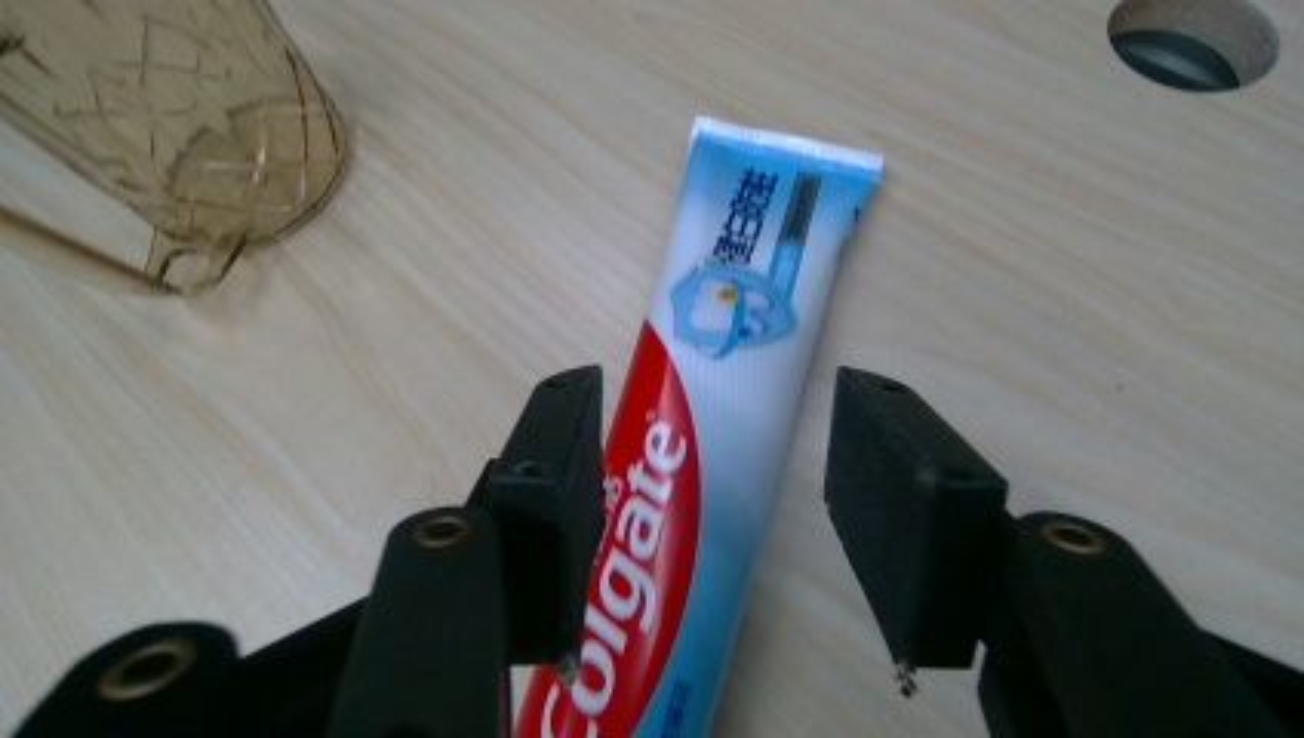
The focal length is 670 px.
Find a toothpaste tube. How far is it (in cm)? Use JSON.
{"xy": [776, 192], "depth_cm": 19.2}
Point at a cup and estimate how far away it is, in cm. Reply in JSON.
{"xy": [164, 99], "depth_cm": 17.4}
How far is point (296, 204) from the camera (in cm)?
21.9
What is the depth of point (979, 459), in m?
0.074
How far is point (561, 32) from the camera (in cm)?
25.0
